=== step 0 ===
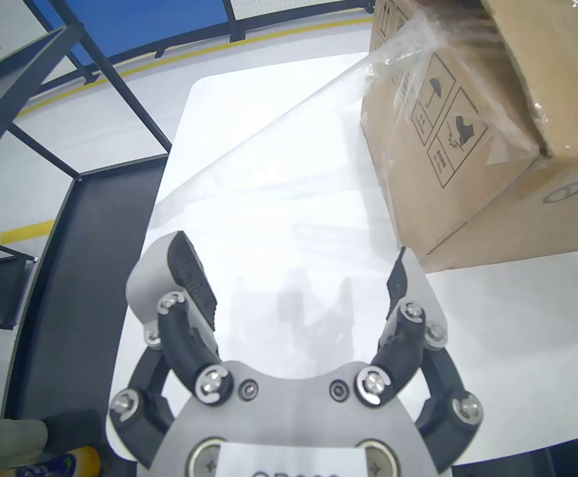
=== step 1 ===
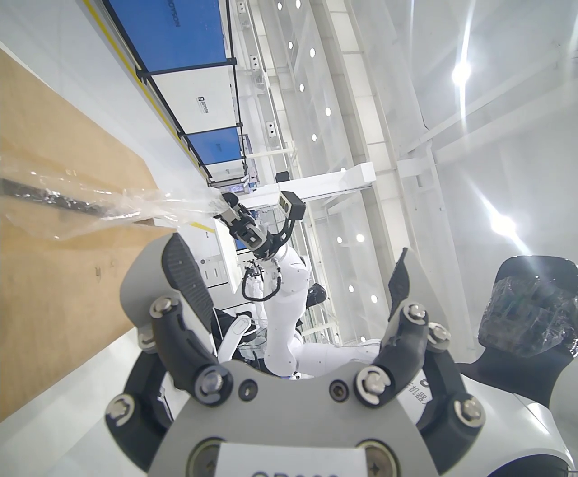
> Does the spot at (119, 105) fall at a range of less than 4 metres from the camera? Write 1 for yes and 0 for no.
1
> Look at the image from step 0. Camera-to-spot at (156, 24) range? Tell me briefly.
That's 1.6 metres.
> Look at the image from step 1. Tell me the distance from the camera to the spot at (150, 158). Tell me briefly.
The spot at (150, 158) sits about 2.4 metres away.
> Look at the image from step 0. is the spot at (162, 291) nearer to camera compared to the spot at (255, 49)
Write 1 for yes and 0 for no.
1
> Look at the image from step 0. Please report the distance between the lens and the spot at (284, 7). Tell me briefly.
1.7 metres.
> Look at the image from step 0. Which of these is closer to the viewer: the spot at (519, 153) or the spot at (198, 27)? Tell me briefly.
Should be the spot at (519, 153).
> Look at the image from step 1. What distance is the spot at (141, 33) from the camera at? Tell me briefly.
The spot at (141, 33) sits about 2.0 metres away.
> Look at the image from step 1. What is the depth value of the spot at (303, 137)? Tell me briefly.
About 7.1 metres from the camera.
